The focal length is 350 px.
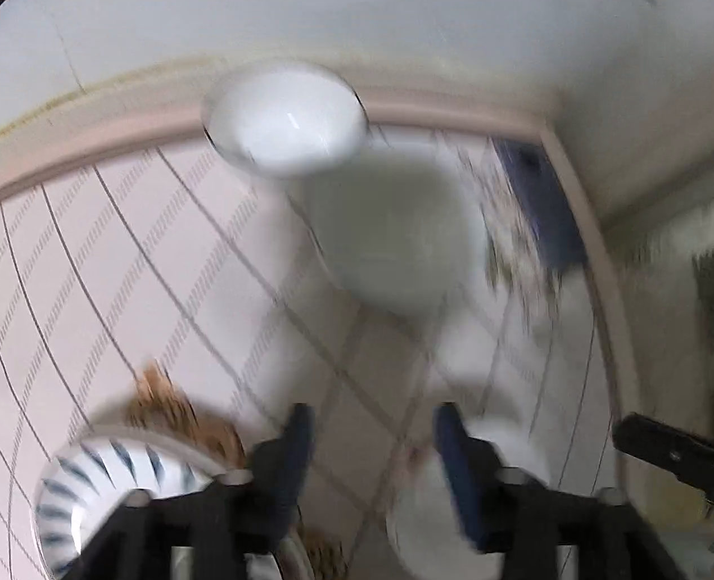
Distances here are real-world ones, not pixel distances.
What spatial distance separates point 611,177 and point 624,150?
0.045 metres

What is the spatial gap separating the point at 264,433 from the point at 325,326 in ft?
0.292

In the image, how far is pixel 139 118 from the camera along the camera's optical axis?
25.7 centimetres

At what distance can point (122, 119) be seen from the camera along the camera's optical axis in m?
0.253

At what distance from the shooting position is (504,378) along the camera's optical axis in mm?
268

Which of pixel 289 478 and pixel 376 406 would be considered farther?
pixel 376 406

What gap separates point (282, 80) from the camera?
239 mm

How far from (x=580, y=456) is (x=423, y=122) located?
1.247 feet

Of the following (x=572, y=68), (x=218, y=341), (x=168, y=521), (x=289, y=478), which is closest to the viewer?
(x=168, y=521)

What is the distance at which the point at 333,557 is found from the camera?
20.4cm

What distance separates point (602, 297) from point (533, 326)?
0.122m

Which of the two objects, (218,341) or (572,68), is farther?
(572,68)

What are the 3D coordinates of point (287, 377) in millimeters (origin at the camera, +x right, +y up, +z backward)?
(-50, -61, -235)

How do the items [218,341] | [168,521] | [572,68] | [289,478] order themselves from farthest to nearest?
1. [572,68]
2. [218,341]
3. [289,478]
4. [168,521]

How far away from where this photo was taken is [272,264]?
0.252 m

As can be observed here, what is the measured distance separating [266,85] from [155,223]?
0.141 meters

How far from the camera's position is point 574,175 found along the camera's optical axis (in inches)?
14.26

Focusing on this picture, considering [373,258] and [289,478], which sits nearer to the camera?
[289,478]

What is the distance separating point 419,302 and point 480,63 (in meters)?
0.274

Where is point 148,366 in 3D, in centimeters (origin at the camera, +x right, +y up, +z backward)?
(-15.3, -5.3, -21.5)

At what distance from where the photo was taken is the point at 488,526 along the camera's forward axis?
6.3 centimetres

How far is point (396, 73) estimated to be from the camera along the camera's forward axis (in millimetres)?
307

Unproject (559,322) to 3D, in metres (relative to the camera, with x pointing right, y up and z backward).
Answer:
(0.197, -0.029, -0.295)
